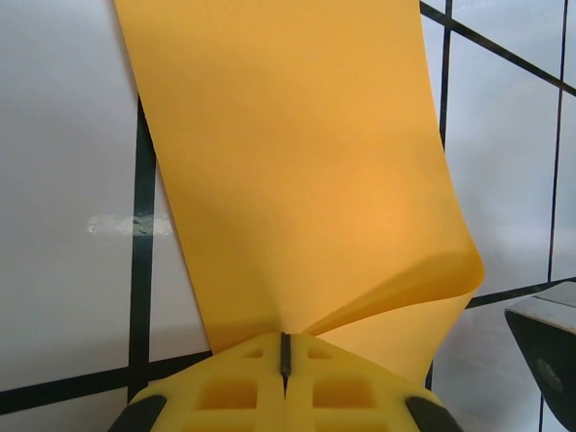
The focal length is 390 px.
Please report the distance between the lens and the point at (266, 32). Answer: Somewhere near 0.09 m.
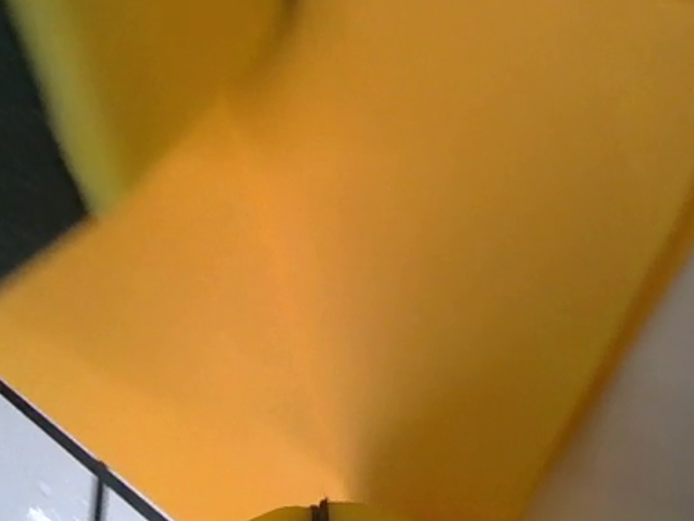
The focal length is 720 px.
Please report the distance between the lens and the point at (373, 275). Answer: Somewhere near 0.10 m.
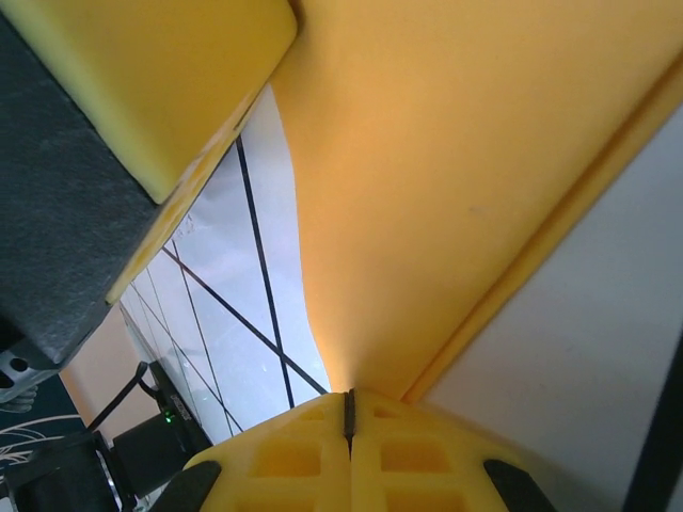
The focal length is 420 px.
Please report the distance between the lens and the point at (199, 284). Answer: Somewhere near 0.20 m.
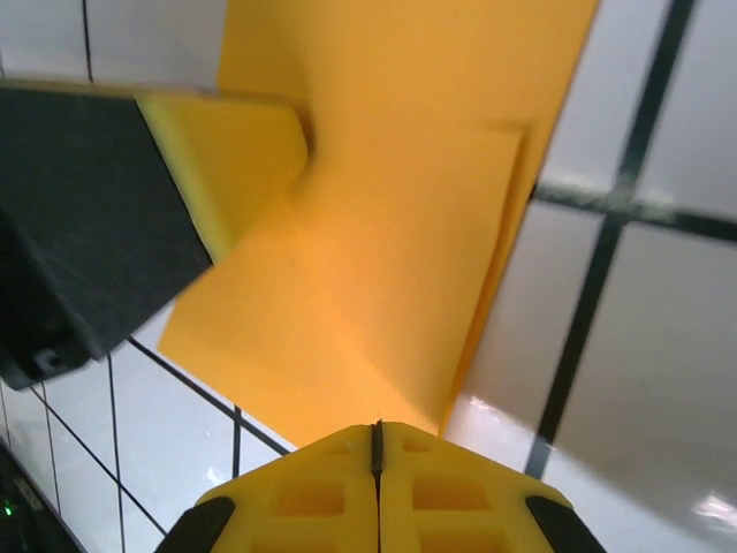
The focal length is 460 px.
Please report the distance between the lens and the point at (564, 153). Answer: Somewhere near 0.08 m.
